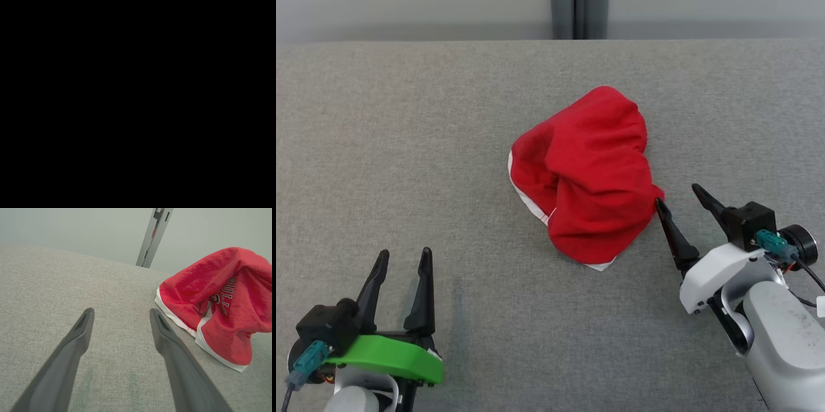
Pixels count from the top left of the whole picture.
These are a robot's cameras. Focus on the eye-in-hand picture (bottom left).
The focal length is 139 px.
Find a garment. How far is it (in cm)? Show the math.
Pixel: (225, 301)
Opposite edges: (190, 265), (265, 332)
Size in the image = √((265 - 190)² + (332 - 265)²) = 101 px
Actual size ≈ 12.7 cm
Depth = focal length · actual size / size in the image = 139 · 12.7 / 101 = 17.5 cm
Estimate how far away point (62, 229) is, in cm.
57.5
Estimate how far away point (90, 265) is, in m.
0.32
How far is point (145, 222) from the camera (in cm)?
58.3
